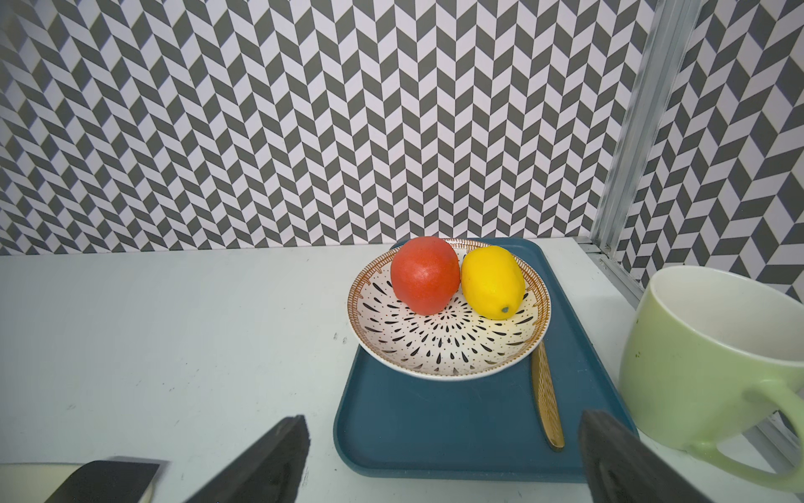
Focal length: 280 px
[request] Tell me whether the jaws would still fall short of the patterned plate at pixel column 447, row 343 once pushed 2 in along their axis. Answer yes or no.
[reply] yes
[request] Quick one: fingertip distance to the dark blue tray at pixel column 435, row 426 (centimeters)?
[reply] around 13.9 cm
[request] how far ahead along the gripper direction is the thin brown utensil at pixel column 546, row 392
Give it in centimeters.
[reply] around 9.1 cm
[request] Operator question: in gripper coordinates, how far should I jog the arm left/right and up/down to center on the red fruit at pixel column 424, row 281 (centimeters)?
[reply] 1.2 cm right, 4.9 cm down
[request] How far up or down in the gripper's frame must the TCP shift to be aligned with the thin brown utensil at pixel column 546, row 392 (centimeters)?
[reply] 10.1 cm down
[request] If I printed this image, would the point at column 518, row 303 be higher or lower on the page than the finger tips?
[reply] higher
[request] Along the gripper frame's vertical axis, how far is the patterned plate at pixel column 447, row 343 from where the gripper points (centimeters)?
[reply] 9.1 cm down
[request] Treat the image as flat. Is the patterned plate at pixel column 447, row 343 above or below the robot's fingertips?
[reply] above
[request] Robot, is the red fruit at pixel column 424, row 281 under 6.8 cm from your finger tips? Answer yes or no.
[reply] no
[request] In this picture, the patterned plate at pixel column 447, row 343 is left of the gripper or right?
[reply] right
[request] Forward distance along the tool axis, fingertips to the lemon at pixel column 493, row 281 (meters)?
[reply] around 0.152 m
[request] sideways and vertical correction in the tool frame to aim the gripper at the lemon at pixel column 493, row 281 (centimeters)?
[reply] 7.2 cm right, 4.4 cm down
